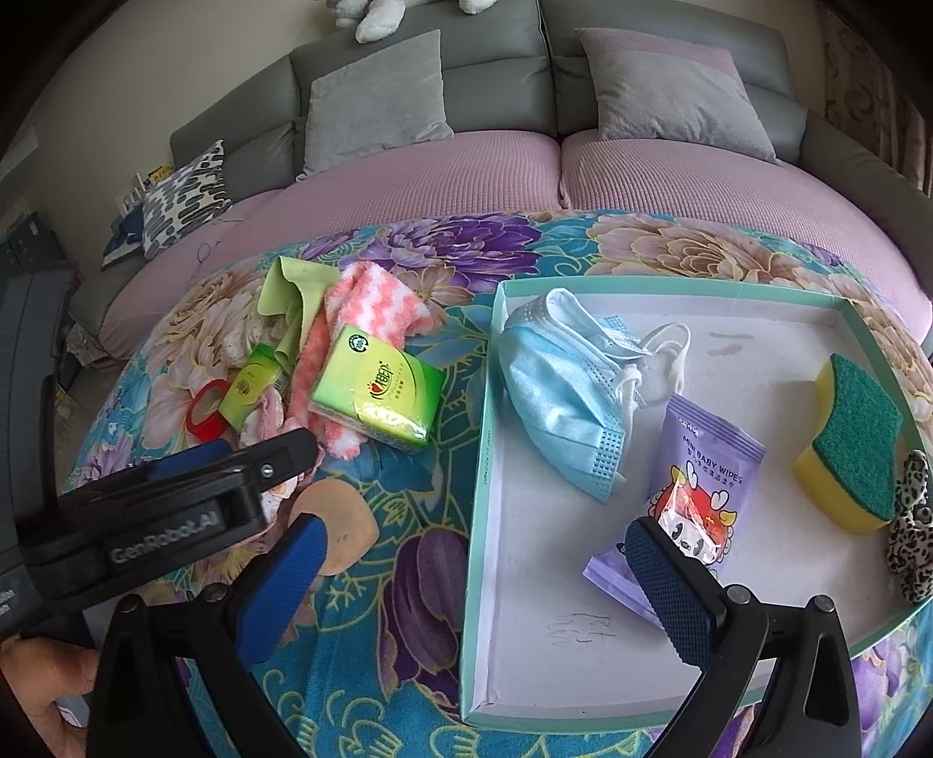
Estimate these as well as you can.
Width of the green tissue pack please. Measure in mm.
62

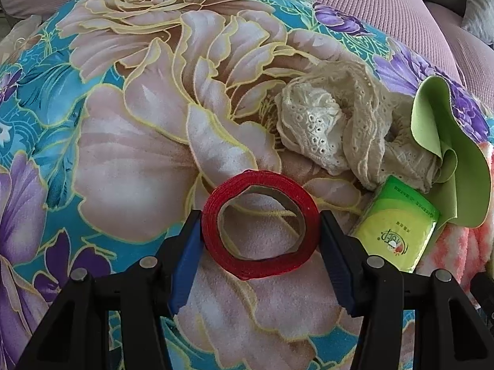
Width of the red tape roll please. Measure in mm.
56

